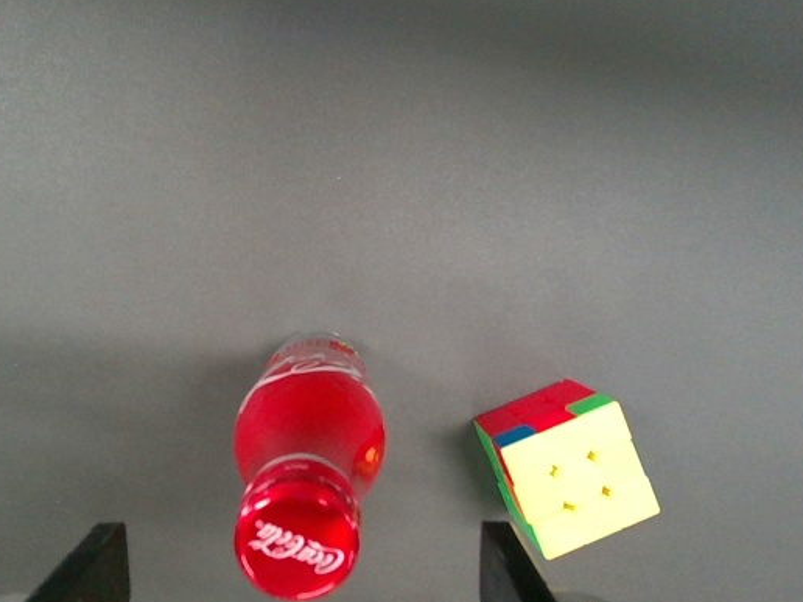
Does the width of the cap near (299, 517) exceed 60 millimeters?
No.
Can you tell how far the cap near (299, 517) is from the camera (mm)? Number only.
119
